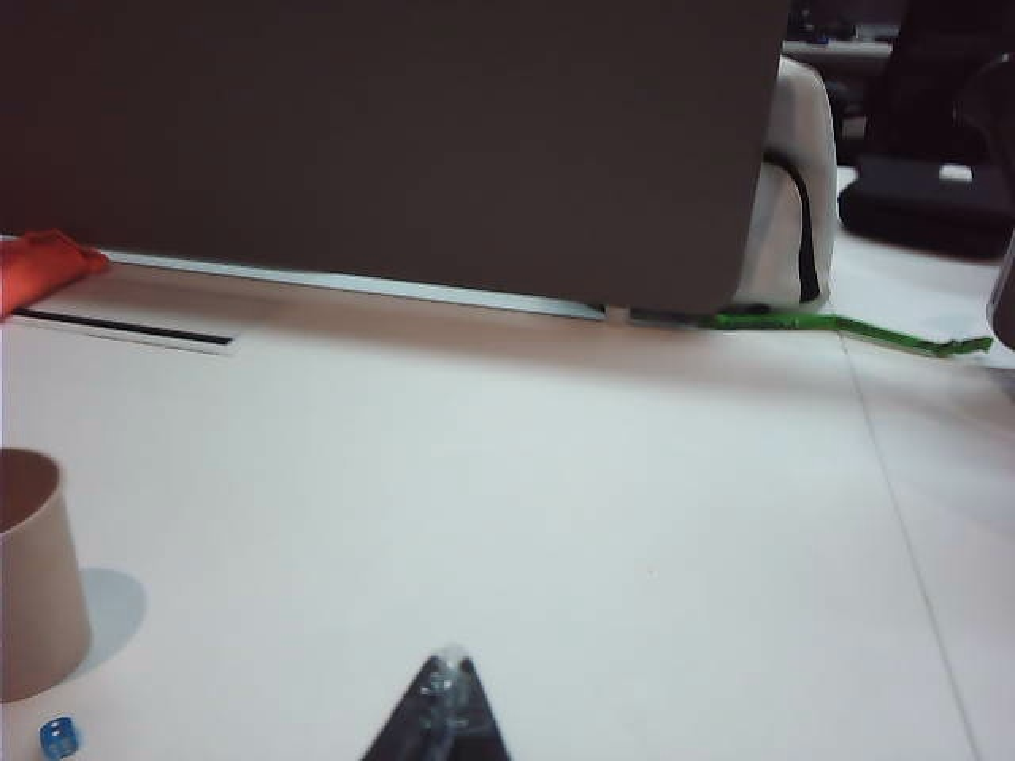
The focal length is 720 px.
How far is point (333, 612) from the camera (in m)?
0.367
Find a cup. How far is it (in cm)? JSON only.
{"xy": [43, 614], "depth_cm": 30.8}
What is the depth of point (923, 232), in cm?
85.6
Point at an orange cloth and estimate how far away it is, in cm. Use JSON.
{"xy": [40, 262], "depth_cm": 69.8}
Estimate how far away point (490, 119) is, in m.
0.589
